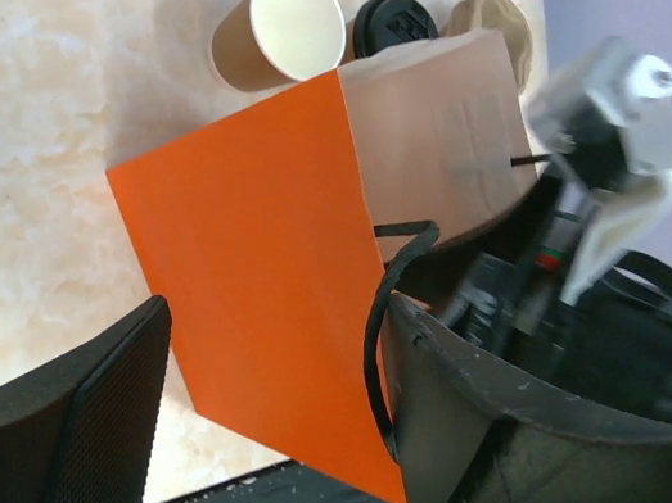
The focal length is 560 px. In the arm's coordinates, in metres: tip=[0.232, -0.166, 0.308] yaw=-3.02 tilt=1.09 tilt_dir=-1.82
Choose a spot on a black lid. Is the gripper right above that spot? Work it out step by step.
Black lid: pixel (392, 23)
Spot straight below the gripper: (37, 295)
Gap right in the image ≈ 0.243 m
Gap up in the image ≈ 0.225 m
Image right, in the arm's axes = (cos(yaw), sin(yaw)) = (cos(-3.02), sin(-3.02)) = (-0.993, -0.121)
Image up, in the arm's axes = (-sin(yaw), cos(yaw)) = (0.121, -0.993)
Move = gap right × image right + gap up × image up = 0.243 × (-0.993, -0.121) + 0.225 × (0.121, -0.993) = (-0.214, -0.253) m
New position = tip + move = (0.232, -0.166) + (-0.214, -0.253) = (0.018, -0.419) m
Distance to move = √((-0.214)² + (-0.253)²) = 0.331 m
Lined up (within 0.02 m)? 0.331 ≥ 0.02, so no
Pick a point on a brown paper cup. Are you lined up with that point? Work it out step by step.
Brown paper cup: pixel (275, 23)
Spot straight below the gripper: (37, 295)
Gap right in the image ≈ 0.134 m
Gap up in the image ≈ 0.199 m
Image right, in the arm's axes = (cos(yaw), sin(yaw)) = (cos(-3.02), sin(-3.02)) = (-0.993, -0.121)
Image up, in the arm's axes = (-sin(yaw), cos(yaw)) = (0.121, -0.993)
Move = gap right × image right + gap up × image up = 0.134 × (-0.993, -0.121) + 0.199 × (0.121, -0.993) = (-0.109, -0.214) m
New position = tip + move = (0.232, -0.166) + (-0.109, -0.214) = (0.123, -0.380) m
Distance to move = √((-0.109)² + (-0.214)²) = 0.240 m
Lined up (within 0.02 m)? 0.240 ≥ 0.02, so no
